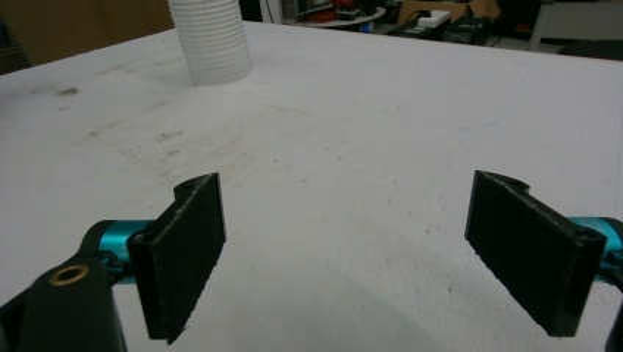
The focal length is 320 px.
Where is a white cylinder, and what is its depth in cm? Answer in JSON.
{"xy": [206, 18], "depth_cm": 30.8}
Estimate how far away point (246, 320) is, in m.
0.133
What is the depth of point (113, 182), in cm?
21.8
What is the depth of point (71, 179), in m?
0.225
